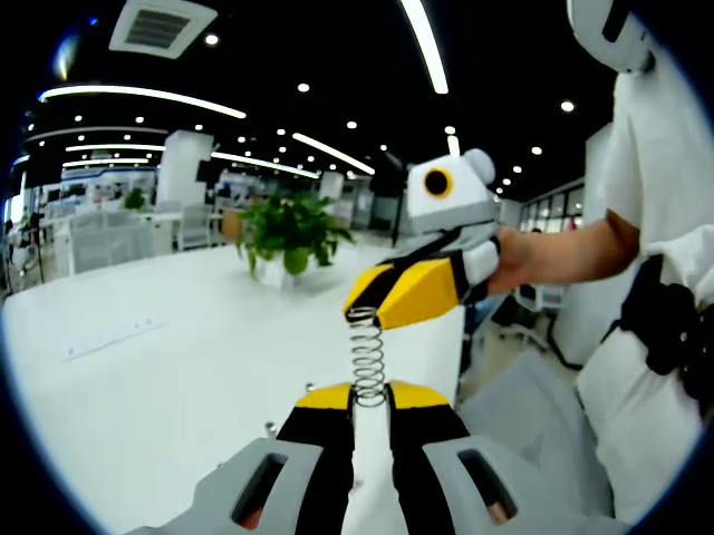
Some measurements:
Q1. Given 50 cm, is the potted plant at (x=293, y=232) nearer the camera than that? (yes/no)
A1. No.

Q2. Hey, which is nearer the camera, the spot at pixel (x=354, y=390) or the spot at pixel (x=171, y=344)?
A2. The spot at pixel (x=354, y=390).

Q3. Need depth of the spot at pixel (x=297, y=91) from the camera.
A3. 283.7 cm.

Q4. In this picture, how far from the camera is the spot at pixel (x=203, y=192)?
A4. 426.5 cm.

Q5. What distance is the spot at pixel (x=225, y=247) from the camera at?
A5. 108.1 cm.

